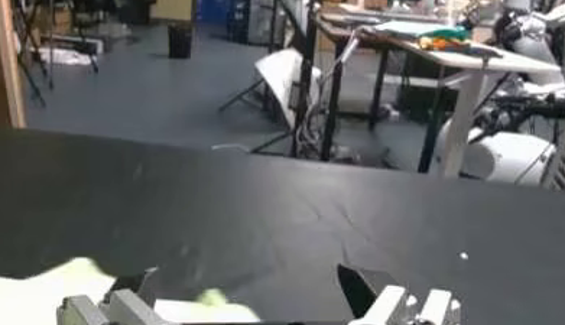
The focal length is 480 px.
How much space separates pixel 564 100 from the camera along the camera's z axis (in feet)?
4.485

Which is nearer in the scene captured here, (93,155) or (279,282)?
(279,282)

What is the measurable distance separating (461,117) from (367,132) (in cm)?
170.9

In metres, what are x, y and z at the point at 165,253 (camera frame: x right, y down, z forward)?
(-0.095, 0.074, 0.376)

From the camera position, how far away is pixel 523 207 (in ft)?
1.745

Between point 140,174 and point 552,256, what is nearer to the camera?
point 552,256

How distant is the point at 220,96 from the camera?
3859 millimetres

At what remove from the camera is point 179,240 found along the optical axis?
1.299ft

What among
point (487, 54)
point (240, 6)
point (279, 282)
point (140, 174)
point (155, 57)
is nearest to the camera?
point (279, 282)

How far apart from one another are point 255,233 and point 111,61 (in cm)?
468.4

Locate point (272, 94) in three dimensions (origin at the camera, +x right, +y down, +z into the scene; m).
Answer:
(-0.083, -0.495, 3.495)

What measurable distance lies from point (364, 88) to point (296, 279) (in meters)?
3.811

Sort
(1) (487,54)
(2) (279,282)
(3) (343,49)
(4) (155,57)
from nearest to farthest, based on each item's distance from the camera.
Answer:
(2) (279,282) < (1) (487,54) < (3) (343,49) < (4) (155,57)

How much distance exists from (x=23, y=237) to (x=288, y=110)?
287.5cm

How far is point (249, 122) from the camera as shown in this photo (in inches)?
129.56

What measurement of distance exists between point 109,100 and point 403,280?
133.48 inches

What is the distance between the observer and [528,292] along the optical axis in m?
0.390

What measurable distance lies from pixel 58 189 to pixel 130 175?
0.248 feet

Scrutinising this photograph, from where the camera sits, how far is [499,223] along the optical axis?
49.4 centimetres

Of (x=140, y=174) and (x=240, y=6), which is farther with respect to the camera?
(x=240, y=6)

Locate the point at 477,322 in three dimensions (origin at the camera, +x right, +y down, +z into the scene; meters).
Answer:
(0.136, 0.113, 0.349)

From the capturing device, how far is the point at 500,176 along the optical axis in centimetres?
258.8

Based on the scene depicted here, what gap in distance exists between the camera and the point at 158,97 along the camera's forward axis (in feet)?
11.933
